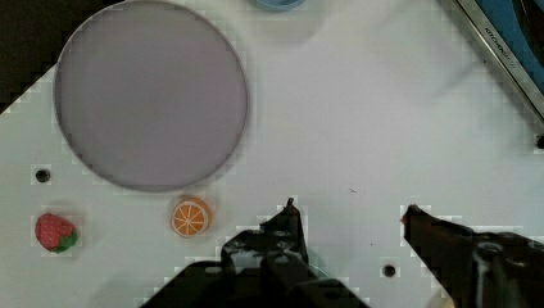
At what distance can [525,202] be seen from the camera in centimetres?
51.7

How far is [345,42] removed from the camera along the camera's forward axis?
0.54m

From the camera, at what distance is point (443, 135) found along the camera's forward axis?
1.730 ft

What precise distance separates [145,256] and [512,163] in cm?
50.0

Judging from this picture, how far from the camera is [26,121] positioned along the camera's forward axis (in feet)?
1.77

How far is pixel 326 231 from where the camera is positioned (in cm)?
52.4

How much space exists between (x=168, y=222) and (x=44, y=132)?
0.685 feet

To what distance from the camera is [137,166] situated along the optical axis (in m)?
0.53

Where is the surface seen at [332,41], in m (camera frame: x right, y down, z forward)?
(0.074, -0.148, 0.540)

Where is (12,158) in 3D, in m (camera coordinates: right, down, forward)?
(-0.361, 0.011, 0.537)

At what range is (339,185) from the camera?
1.733 feet

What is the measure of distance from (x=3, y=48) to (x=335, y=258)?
3.654 ft

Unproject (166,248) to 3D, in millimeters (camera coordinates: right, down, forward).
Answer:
(-151, 132, 531)

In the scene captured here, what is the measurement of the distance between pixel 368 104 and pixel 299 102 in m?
0.09

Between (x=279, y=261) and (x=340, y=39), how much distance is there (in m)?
0.48

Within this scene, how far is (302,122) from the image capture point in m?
0.54

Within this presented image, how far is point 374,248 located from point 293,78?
25.0cm

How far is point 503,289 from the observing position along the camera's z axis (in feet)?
0.35
